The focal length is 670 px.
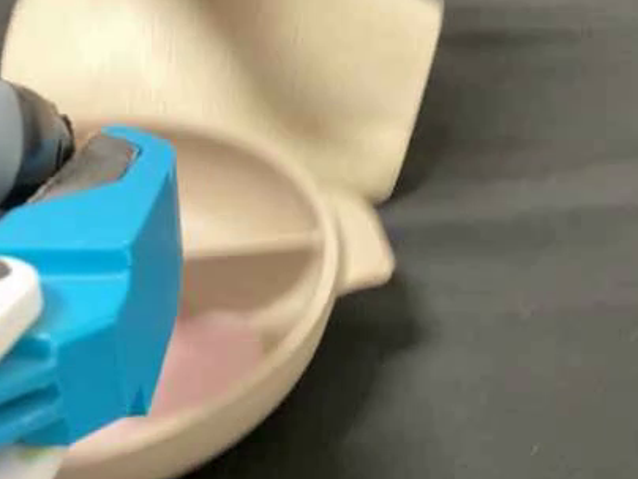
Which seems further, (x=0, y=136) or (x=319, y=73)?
(x=319, y=73)

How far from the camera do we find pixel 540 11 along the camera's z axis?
0.490m

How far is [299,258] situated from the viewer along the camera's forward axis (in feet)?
0.796

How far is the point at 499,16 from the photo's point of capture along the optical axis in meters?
0.485

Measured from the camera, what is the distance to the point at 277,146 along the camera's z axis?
0.319 meters

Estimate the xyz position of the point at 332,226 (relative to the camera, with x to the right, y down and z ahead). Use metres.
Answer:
(0.005, -0.004, 0.237)

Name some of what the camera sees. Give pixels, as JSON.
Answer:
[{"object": "bowl", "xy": [288, 318]}]

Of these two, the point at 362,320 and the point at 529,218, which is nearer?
the point at 362,320

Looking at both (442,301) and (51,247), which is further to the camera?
(442,301)

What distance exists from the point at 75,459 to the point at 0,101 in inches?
4.07

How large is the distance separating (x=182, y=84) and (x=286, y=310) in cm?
12.9

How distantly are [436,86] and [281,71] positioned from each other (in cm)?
13.1

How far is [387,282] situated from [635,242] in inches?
4.52

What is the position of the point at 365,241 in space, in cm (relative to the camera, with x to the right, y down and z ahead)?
(1.7, 0.1, 24.1)

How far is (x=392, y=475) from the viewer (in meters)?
0.215

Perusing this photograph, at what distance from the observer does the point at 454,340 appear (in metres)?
0.256

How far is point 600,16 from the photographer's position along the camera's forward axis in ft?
1.576

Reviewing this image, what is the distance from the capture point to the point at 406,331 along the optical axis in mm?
261
